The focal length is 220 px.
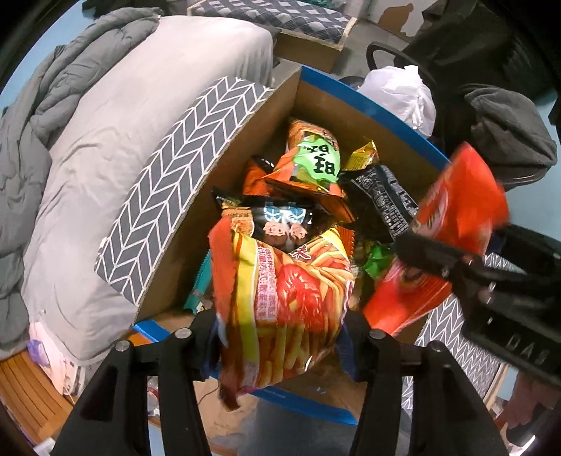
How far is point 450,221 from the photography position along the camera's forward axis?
85 millimetres

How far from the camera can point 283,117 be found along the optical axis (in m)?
0.238

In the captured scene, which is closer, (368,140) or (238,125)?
(368,140)

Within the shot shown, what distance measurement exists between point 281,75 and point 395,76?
987 mm

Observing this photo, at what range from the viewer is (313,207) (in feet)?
0.605

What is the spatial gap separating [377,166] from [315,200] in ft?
0.249

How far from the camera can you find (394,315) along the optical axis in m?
0.117

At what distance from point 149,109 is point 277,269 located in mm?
761

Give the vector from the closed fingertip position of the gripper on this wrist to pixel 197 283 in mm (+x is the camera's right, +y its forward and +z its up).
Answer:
(-77, 61, -10)

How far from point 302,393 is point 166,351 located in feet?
0.548

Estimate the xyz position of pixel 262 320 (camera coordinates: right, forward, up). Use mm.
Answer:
(-5, 65, -27)

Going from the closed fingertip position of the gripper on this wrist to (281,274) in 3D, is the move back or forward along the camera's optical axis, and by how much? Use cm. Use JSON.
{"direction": "back", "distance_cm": 5.7}

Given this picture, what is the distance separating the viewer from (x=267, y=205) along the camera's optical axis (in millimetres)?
166

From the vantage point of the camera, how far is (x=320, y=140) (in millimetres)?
204

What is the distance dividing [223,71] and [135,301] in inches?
31.61

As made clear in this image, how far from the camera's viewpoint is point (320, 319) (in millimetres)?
75

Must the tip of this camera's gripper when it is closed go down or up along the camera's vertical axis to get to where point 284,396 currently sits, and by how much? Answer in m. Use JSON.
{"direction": "down", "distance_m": 0.104}

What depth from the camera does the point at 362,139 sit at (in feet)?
0.799

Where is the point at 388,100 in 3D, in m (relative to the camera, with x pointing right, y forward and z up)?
(0.280, 0.417, 0.346)

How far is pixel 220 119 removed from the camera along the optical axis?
0.923 feet

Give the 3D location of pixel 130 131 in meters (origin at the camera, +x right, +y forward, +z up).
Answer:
(-0.484, 0.515, 0.342)

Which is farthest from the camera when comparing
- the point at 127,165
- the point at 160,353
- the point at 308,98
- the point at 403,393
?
the point at 127,165

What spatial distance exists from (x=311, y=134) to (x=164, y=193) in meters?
0.202

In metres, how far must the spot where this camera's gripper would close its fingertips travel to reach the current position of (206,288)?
0.090

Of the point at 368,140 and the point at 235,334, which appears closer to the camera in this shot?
the point at 235,334

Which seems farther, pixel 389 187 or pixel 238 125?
pixel 238 125

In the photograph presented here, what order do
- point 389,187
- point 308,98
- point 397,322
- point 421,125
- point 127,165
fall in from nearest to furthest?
point 397,322
point 389,187
point 308,98
point 421,125
point 127,165
